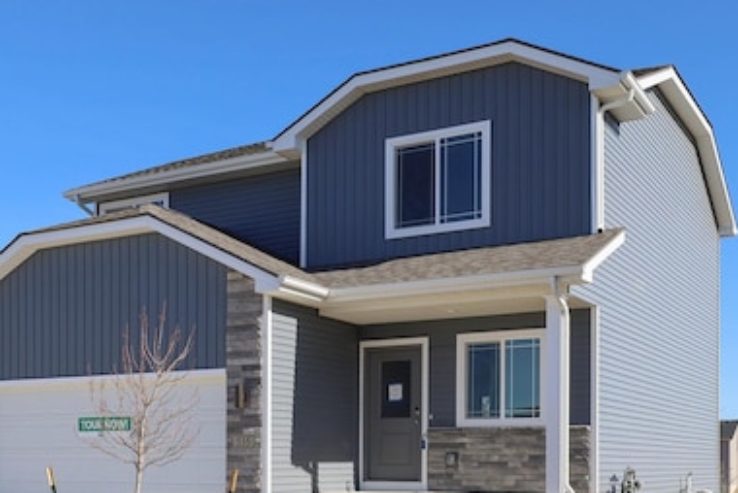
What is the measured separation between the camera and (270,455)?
13362 mm

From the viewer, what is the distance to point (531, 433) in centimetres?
1390

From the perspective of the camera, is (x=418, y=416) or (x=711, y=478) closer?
(x=418, y=416)

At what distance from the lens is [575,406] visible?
45.2 ft

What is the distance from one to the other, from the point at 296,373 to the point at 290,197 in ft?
14.1

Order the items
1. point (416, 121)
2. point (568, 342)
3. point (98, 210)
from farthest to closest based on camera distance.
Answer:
point (98, 210)
point (416, 121)
point (568, 342)

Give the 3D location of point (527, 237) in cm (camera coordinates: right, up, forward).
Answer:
(227, 12, 1466)

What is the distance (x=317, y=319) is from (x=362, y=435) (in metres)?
2.06

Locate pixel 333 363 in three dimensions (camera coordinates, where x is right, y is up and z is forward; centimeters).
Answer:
(-54, -178, 1510)

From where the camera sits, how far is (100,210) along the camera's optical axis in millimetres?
19981

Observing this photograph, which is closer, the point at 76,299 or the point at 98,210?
the point at 76,299

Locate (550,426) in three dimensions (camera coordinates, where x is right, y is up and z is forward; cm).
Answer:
(233, -231, 1297)

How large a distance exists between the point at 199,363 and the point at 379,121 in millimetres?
4905

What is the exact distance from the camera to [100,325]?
15.1 m

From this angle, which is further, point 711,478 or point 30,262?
point 711,478

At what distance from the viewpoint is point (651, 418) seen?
1653cm

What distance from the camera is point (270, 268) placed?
13.7 m

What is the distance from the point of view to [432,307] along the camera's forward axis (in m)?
14.3

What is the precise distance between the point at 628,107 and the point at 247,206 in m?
6.79

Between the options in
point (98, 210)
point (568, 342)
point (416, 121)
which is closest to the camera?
point (568, 342)

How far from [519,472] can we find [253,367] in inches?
155

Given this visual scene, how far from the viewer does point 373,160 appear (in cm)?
1604

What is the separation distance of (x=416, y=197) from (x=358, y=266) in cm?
145
